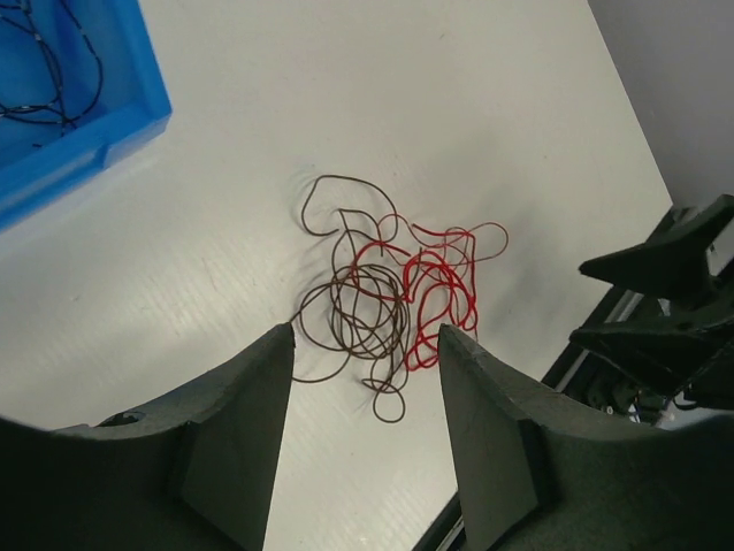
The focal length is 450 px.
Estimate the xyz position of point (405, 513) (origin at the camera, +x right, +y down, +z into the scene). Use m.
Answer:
(0.032, 0.196, 0.367)

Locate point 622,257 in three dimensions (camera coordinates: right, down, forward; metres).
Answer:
(0.224, -0.016, 0.390)

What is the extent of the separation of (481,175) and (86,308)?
0.36 metres

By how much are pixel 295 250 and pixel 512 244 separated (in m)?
0.24

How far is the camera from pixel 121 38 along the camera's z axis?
21.0cm

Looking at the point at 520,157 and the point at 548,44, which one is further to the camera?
the point at 548,44

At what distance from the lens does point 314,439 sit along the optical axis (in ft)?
1.09

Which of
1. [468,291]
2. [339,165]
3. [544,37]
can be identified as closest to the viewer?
[339,165]

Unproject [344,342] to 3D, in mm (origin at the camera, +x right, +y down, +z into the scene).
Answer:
(-18, 52, 355)

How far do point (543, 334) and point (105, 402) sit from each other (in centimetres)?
40.4

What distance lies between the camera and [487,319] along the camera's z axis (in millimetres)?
437

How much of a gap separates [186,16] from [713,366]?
0.43 m

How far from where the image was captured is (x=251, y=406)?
0.10m

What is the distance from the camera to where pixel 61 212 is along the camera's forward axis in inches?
10.53

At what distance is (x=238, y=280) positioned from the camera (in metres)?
0.32

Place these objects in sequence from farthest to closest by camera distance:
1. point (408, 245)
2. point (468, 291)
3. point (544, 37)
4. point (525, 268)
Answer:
point (544, 37) > point (525, 268) > point (468, 291) > point (408, 245)

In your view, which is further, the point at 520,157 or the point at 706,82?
the point at 706,82

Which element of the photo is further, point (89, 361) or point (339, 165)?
point (339, 165)

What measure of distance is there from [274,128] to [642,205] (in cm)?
51.6

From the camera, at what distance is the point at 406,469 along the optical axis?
372mm

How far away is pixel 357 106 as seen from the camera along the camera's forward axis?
38.4 cm

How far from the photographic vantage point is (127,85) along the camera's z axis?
0.779ft

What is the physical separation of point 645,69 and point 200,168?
627 mm
